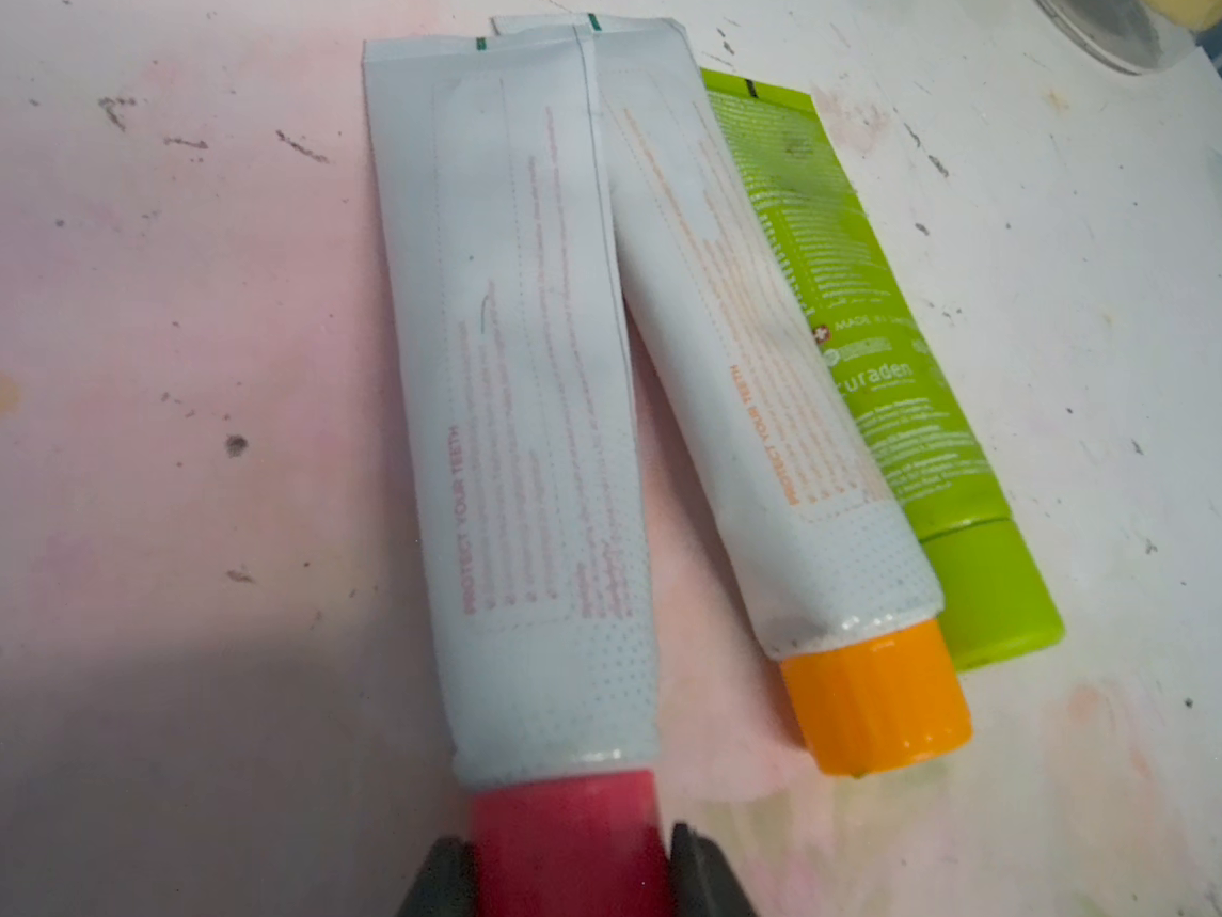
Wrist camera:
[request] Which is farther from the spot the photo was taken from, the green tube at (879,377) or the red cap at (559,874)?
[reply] The green tube
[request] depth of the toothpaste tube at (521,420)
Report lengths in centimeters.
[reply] 11.2cm
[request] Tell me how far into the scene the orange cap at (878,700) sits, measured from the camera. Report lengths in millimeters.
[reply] 116mm
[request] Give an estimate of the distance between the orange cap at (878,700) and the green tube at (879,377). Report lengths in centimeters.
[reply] 6.3cm
